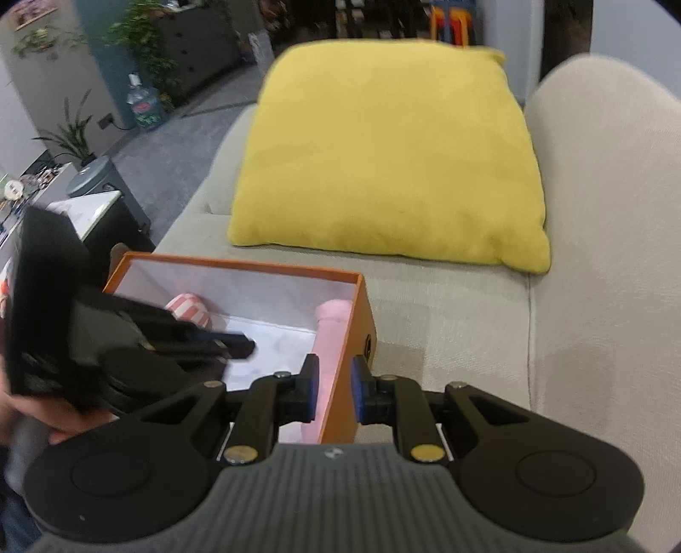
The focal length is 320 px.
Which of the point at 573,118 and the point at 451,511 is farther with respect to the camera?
the point at 573,118

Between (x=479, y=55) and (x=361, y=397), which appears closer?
(x=361, y=397)

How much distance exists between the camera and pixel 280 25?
3282 millimetres

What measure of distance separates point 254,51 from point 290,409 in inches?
153.62

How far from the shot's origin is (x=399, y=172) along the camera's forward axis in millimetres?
334

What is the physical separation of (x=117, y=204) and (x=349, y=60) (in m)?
0.753

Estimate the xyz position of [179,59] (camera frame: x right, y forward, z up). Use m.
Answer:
(-1.444, 2.090, 2.062)

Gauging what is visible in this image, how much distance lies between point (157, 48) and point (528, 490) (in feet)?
10.376

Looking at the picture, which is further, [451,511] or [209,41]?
[209,41]

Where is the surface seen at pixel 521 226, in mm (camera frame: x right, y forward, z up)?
(202, 307, 66)

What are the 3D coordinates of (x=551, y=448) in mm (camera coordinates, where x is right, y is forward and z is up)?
(46, 51, -35)

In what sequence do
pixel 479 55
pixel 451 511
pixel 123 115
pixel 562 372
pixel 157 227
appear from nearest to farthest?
pixel 451 511
pixel 562 372
pixel 479 55
pixel 157 227
pixel 123 115

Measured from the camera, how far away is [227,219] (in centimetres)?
52.7

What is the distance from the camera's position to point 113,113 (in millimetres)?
1881

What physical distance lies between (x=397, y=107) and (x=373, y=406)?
1.187ft

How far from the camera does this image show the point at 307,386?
0.095 meters

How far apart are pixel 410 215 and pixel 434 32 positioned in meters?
2.155

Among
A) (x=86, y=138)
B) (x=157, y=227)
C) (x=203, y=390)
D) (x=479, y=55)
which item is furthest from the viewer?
(x=86, y=138)

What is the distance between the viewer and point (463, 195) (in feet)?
1.046

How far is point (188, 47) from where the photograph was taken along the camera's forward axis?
2.117m

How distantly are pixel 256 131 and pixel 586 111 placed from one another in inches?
17.75

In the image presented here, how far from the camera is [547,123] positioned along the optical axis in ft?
1.172

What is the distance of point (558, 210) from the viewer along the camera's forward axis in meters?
0.315
